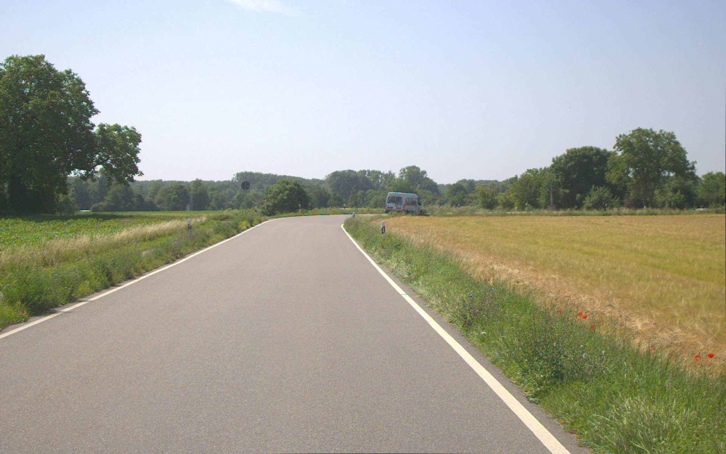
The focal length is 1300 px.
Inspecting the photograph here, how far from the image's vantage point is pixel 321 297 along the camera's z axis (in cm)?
2162

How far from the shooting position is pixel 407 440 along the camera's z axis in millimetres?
8540

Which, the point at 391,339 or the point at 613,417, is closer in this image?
the point at 613,417

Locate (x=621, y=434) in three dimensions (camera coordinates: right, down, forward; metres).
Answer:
(1.61, 1.30, 8.01)

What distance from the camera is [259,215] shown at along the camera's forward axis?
258 feet

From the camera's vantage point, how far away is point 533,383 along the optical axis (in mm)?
11121

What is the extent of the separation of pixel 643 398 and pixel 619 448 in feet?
2.26

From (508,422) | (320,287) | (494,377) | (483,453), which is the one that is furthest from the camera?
(320,287)

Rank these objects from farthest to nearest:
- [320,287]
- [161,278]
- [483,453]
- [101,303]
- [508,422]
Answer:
[161,278], [320,287], [101,303], [508,422], [483,453]

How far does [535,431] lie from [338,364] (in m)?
3.93

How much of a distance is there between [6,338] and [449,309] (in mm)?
6540

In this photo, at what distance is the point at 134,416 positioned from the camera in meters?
9.43

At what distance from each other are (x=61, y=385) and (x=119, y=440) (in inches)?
109

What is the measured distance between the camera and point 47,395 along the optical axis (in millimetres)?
10621

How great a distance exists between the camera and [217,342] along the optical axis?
47.5 feet

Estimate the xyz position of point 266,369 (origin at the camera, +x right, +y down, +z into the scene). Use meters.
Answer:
(-0.88, 1.36, 12.02)

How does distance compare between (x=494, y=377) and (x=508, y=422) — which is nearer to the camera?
(x=508, y=422)

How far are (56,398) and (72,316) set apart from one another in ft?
26.7

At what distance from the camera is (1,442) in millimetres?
8496

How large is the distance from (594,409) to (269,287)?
15917 mm

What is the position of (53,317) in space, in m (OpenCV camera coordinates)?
(-4.34, 1.33, 18.33)

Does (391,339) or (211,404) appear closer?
(211,404)

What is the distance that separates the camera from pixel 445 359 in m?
13.1
